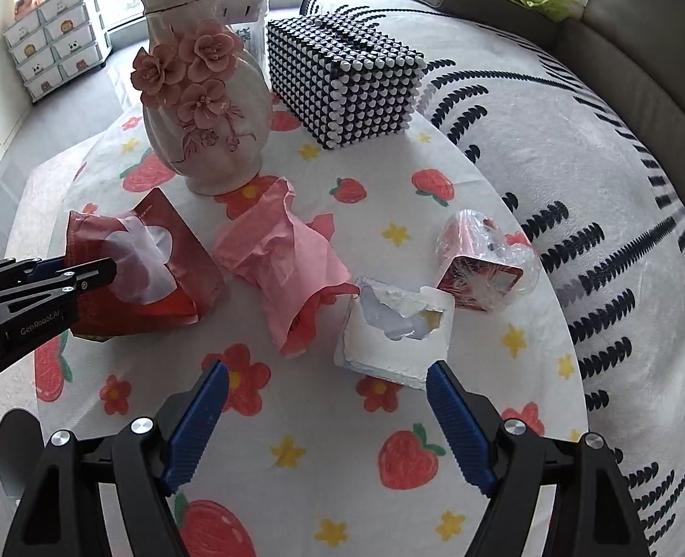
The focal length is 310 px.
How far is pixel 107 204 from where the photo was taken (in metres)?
0.268

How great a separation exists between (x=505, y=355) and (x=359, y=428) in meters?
0.141

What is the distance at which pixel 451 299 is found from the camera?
0.224m

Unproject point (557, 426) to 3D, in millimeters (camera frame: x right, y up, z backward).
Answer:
(202, -135, -211)

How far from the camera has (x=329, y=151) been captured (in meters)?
0.322

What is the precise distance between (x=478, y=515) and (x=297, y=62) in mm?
469

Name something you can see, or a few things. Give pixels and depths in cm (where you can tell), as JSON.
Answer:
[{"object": "black-and-white studded tissue box", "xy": [346, 78], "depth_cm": 23.9}, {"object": "torn white paper box", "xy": [396, 333], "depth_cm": 21.2}, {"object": "grey sofa", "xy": [652, 53]}, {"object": "crumpled pink plastic bag", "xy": [287, 268], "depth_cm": 17.8}, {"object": "strawberry cloth", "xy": [327, 464], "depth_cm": 19.0}]

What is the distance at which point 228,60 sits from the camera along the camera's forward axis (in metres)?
0.160

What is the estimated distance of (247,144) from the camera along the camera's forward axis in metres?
0.230

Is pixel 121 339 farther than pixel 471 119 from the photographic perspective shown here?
No

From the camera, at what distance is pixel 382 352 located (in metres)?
0.205

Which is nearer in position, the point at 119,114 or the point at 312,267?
the point at 312,267

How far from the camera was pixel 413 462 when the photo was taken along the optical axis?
0.641 ft

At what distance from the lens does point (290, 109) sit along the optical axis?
350 mm

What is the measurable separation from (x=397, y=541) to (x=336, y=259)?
0.699 feet

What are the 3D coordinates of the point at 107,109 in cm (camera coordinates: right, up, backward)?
(-112.6, 83.7, -100.6)

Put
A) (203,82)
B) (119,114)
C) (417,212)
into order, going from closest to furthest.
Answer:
(203,82) → (417,212) → (119,114)

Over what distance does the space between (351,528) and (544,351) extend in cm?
22.8
